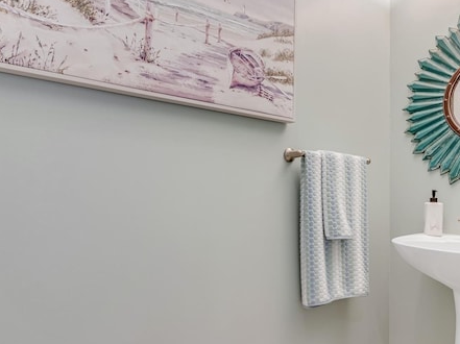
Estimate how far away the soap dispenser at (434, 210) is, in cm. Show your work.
Endpoints: (434, 189), (433, 236)
Actual size ≈ 20.5 cm
Size in pixels = √((434 − 433)² + (236 − 189)²) = 47 px
Focal length ≈ 310 px
Distance from the camera = focal length × actual size ÷ size in pixels = 310 × 20.5 ÷ 47 = 135.2 cm
